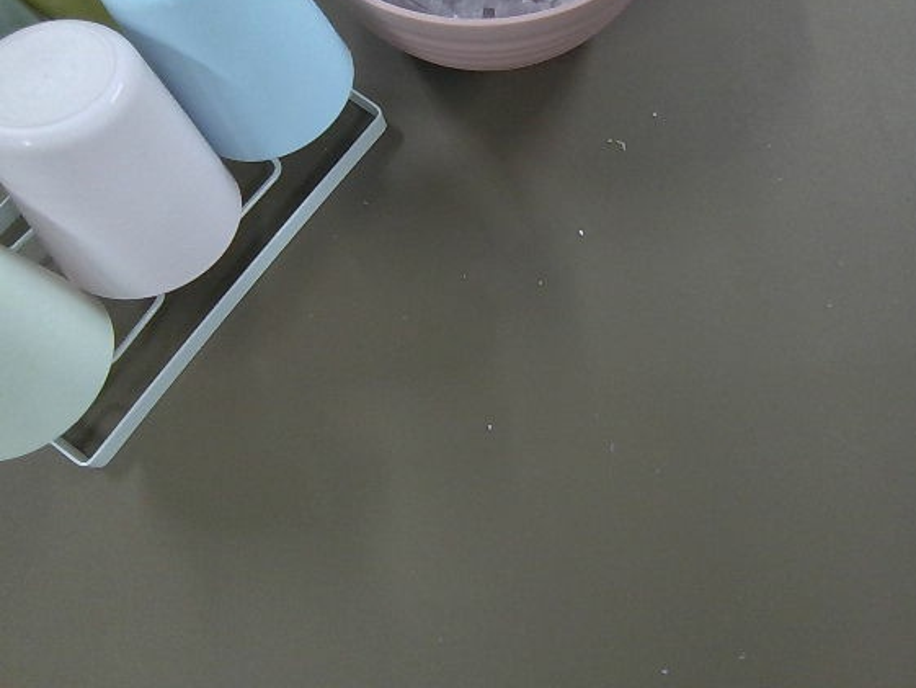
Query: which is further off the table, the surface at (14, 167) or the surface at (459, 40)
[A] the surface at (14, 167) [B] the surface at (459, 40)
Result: A
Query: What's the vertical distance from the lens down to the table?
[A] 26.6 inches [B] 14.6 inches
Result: B
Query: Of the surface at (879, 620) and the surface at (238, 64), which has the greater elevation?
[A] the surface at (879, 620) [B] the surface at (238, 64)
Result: B
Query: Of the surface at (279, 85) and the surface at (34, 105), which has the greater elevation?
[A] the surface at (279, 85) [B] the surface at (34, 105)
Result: B
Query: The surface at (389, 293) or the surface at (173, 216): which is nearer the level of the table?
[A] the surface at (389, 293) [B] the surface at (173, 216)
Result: A
